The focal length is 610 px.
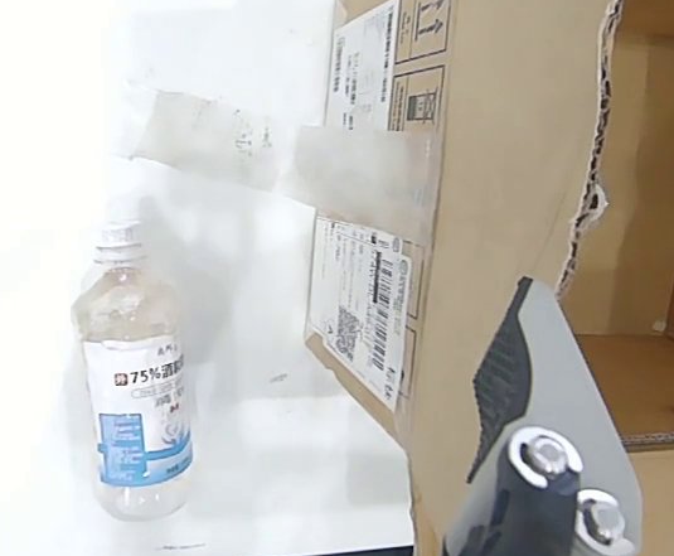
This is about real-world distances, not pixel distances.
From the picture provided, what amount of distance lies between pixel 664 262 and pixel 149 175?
0.406m

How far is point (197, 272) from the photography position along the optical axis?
1.300 ft

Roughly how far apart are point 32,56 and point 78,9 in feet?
0.131

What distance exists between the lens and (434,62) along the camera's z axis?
0.240 metres

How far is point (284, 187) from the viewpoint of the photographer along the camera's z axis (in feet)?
1.323

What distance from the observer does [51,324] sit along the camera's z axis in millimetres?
370

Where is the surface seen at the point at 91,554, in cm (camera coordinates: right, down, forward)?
(-17.6, 20.3, 41.7)

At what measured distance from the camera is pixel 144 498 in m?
0.352

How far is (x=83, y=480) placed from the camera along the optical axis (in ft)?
1.319

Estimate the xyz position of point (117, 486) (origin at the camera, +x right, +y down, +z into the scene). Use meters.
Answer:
(-0.130, 0.126, 0.347)

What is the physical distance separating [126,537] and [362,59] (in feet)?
1.191

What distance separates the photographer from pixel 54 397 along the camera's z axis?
15.01 inches

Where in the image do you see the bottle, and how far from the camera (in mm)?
(135,406), 339 mm

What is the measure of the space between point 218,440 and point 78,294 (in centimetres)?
14.7

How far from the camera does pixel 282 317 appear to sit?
42.6 centimetres
